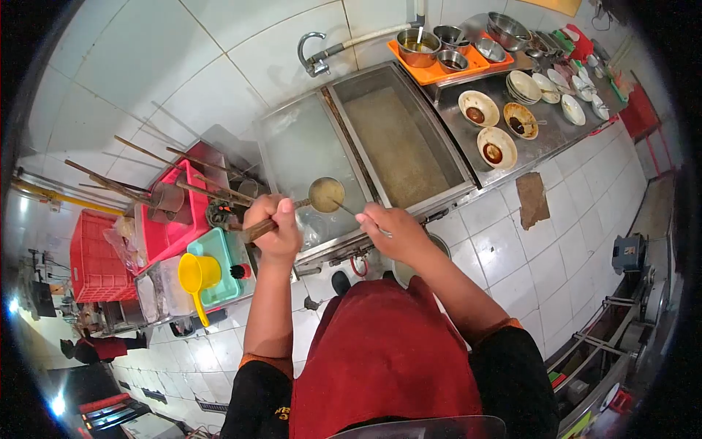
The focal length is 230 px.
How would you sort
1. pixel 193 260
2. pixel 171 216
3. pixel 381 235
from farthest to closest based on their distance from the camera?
pixel 171 216 > pixel 193 260 > pixel 381 235

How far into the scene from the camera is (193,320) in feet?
4.02

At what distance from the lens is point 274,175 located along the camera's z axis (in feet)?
2.48

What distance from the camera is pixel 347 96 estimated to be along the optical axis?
0.84 m

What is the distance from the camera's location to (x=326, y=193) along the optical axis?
0.67 meters

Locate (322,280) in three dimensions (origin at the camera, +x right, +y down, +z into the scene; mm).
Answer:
(-168, 417, 1533)

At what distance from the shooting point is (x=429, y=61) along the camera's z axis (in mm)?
586

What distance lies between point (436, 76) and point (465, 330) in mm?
755

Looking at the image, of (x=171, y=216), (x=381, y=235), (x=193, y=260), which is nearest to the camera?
(x=381, y=235)

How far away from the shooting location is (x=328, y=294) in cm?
149.7

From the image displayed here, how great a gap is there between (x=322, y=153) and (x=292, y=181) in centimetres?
14.2

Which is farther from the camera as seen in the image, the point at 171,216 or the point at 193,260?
the point at 171,216

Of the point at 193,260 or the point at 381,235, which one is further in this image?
the point at 193,260

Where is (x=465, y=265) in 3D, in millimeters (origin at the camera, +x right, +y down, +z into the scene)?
(864, 324, 1455)

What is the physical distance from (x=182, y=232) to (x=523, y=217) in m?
2.17

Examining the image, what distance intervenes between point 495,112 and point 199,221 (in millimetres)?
1178

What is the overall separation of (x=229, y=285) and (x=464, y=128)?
3.341 feet

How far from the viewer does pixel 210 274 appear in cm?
66.1

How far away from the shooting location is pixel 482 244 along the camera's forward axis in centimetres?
140.5

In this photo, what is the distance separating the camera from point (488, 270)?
1366mm

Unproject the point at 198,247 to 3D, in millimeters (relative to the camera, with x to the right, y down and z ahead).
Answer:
(-602, 109, 769)

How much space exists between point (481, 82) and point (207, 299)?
1.44 m
